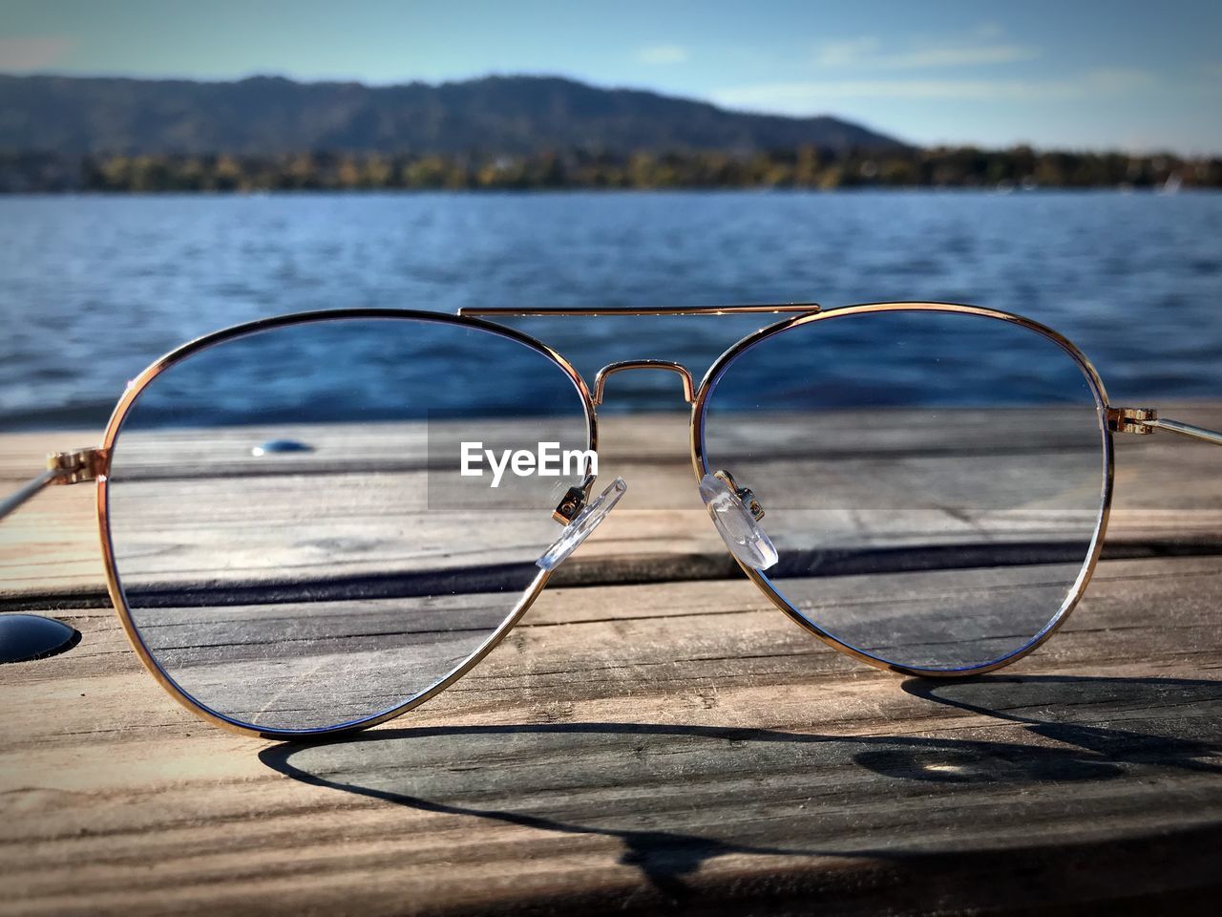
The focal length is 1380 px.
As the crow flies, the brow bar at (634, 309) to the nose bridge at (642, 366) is 0.008 metres.
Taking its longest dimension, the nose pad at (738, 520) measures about 0.013 metres.
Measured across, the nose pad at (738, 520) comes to 0.006 metres.
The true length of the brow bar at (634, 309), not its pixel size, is 0.044 metres.
